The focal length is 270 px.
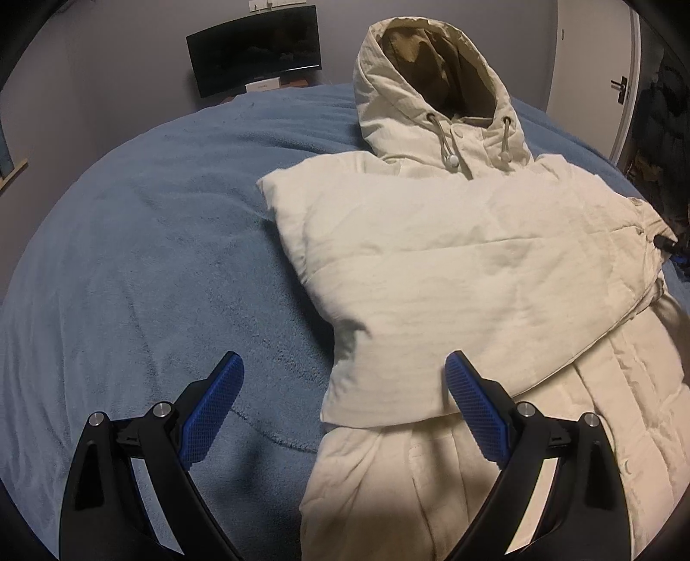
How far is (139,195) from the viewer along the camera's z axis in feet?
1.112

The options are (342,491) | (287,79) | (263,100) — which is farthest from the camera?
(287,79)

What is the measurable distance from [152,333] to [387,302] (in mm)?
210

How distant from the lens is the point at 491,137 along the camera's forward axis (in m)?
0.290

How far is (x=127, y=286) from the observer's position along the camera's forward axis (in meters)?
0.228

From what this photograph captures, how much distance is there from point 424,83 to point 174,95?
5.138 ft

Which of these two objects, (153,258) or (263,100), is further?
(263,100)

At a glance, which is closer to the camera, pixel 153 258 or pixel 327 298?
pixel 327 298

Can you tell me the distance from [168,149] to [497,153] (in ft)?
2.122

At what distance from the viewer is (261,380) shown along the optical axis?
0.173 meters

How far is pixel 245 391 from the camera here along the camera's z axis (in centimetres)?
16.8

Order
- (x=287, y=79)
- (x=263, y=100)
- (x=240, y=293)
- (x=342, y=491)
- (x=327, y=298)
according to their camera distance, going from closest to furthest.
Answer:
(x=342, y=491) → (x=327, y=298) → (x=240, y=293) → (x=263, y=100) → (x=287, y=79)

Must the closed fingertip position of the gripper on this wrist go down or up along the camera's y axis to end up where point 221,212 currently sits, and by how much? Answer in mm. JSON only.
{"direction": "up", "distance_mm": 123}

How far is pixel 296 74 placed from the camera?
3.793ft

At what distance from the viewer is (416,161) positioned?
298 mm

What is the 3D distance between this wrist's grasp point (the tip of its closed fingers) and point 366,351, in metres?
0.011

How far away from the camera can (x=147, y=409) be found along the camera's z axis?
0.153m

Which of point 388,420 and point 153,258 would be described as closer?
point 388,420

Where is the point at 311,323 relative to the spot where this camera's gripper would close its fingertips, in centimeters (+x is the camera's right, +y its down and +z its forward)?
(-2.6, -0.6, 7.1)

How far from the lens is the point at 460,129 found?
298mm

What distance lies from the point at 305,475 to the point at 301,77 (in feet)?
5.588

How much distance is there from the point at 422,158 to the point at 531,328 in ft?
0.813

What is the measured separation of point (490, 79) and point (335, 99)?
383 millimetres

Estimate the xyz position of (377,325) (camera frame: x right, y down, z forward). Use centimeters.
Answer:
(1.6, 2.0, 13.3)

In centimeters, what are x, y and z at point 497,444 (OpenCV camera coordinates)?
(4.6, 4.8, 6.0)

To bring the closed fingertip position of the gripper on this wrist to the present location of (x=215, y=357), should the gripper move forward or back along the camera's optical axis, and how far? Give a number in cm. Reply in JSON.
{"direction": "forward", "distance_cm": 5.3}

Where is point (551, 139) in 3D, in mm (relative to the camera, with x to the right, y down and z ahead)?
(477, -339, 406)
